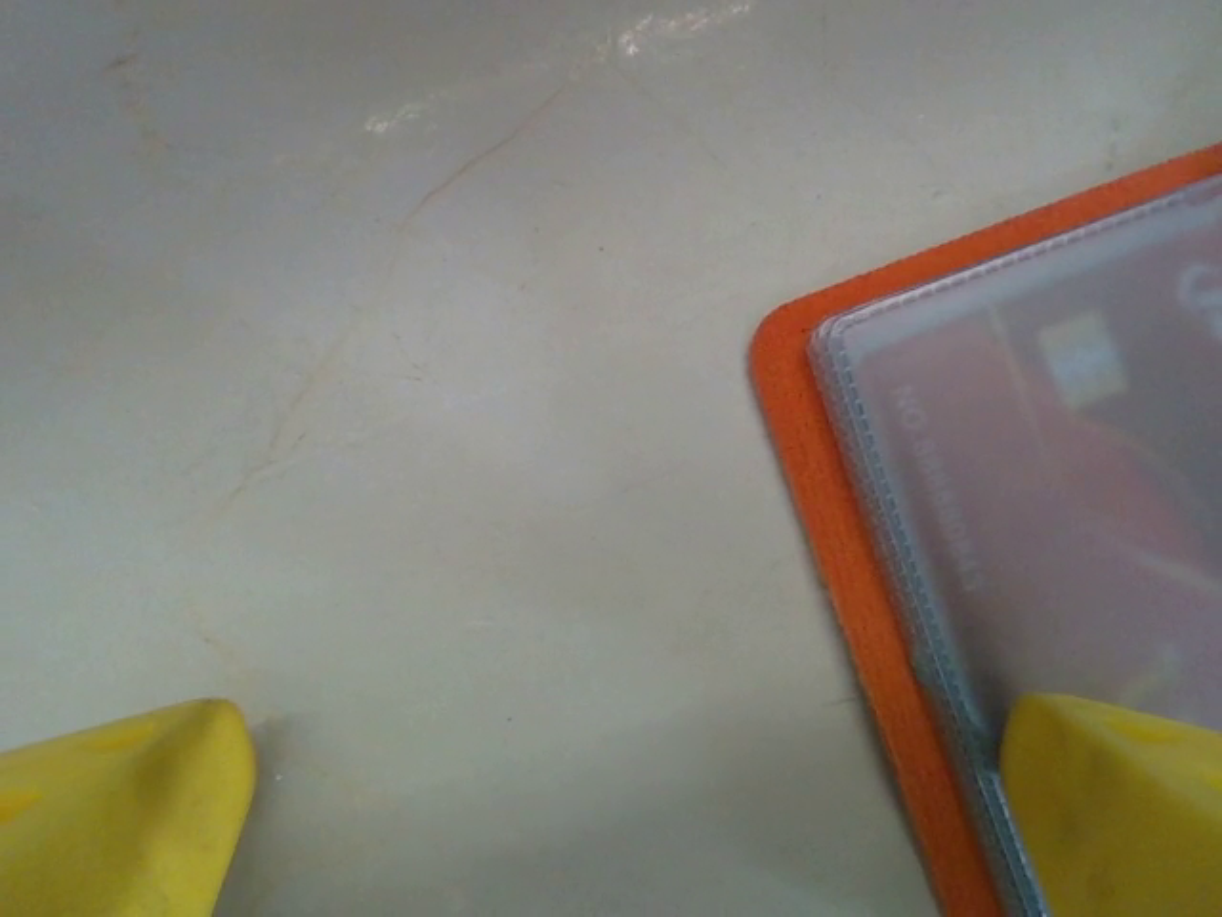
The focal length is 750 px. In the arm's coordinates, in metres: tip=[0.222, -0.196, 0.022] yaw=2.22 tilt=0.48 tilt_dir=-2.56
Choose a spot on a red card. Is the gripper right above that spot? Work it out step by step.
Red card: pixel (1070, 497)
Going straight down, the gripper lands at: (622, 716)
Error right in the picture ≈ 0.061 m
Error up in the picture ≈ 0.029 m
Picture right, in the arm's axes = (cos(yaw), sin(yaw)) = (cos(2.22), sin(2.22)) = (-0.605, 0.797)
Picture up, in the arm's axes = (-sin(yaw), cos(yaw)) = (-0.797, -0.605)
Move = error right * picture right + error up * picture up = 0.061 * (-0.605, 0.797) + 0.029 * (-0.797, -0.605) = (-0.060, 0.031) m
Goal = tip + move = (0.222, -0.196) + (-0.060, 0.031) = (0.162, -0.165) m
Distance to move = sqrt((-0.060)^2 + 0.031^2) = 0.068 m
Lined up (within 0.02 m)? 0.068 >= 0.02, so no
